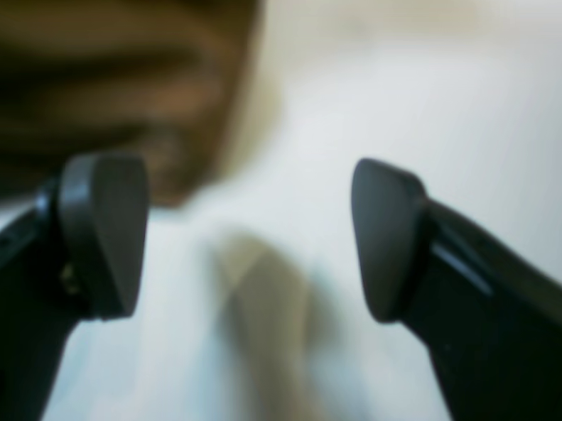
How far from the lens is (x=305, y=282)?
140mm

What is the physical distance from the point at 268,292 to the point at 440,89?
10.5cm

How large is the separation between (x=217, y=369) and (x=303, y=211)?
2.48 inches

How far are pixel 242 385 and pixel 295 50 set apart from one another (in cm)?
12.7

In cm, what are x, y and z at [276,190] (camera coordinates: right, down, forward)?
(-0.2, -0.7, 14.5)

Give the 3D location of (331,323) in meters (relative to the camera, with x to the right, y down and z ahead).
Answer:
(0.017, 0.040, 0.138)

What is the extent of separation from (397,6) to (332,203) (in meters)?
0.09

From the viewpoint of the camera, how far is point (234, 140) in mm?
147

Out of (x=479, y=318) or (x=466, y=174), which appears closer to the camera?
(x=479, y=318)

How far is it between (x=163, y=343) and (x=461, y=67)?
0.16 metres

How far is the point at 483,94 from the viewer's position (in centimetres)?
16.3

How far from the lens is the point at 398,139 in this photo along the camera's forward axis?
15.4 cm

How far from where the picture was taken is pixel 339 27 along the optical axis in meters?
0.16

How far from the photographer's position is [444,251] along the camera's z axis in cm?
7.3

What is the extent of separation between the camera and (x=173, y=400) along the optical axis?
0.13 metres

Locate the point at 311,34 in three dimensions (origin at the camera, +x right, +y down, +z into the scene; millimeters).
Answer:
(12, -71, 158)

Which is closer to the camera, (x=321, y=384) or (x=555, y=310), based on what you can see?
(x=555, y=310)

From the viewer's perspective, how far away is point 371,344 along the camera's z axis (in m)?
0.14

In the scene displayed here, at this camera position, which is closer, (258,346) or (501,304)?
(501,304)

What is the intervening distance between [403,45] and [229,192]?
3.66 inches

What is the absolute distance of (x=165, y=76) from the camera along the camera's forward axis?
0.15 m
